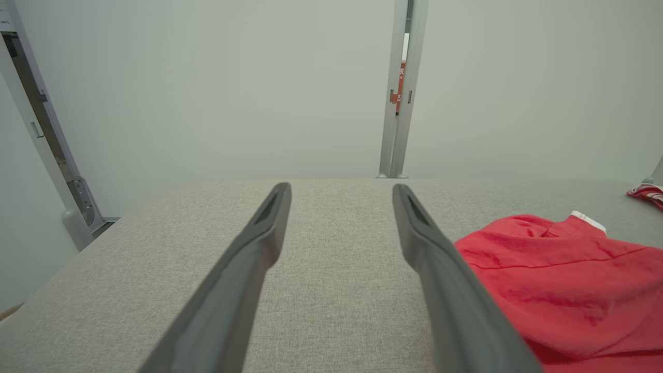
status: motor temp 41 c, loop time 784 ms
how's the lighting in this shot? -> it's bright and even, with only soft shadows.
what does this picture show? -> a gripper's view of a grey fabric-covered surface with a red piece of cloth lying on the right, enclosed by pale panels.
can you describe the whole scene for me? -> two grey gripper fingers reach out over a flat surface covered in light grey woven fabric, with pale panels and metal framing around the back and left. a crumpled red cloth lies on the right side, and a bit of red and white patterned material shows at the far right edge. a narrow gap between the back panels shows something orange behind them.
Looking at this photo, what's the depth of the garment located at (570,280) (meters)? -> 0.203 m
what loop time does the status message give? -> the loop time is 784 ms.
